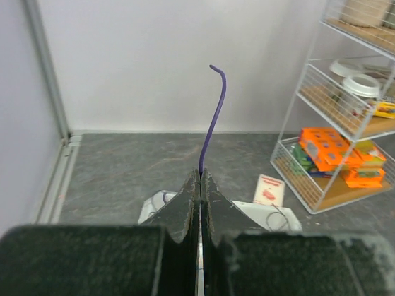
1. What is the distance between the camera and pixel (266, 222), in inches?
23.9
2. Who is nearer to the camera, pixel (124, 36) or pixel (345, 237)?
pixel (345, 237)
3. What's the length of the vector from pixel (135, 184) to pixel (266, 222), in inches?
13.0
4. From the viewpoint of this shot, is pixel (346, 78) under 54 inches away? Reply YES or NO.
YES.
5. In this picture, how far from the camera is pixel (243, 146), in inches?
33.9
